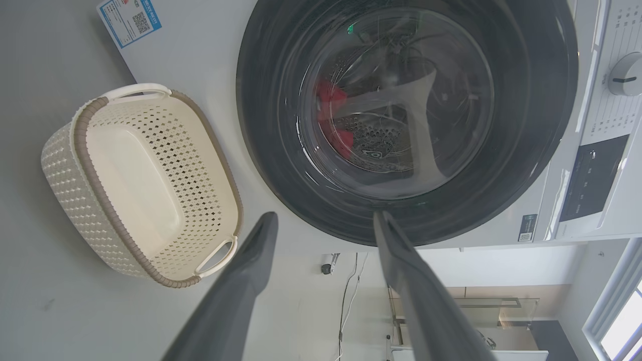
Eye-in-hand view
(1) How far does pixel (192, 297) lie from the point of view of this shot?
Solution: 23.1 in
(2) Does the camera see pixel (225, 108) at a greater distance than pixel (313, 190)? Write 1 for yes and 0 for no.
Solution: 0
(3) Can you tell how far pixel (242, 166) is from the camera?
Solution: 17.9 in
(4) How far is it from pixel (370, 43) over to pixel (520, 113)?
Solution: 8.9 in
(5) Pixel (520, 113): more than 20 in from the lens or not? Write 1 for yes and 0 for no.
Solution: 0
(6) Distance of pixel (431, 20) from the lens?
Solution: 12.4 in
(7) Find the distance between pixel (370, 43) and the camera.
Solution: 13.6 in
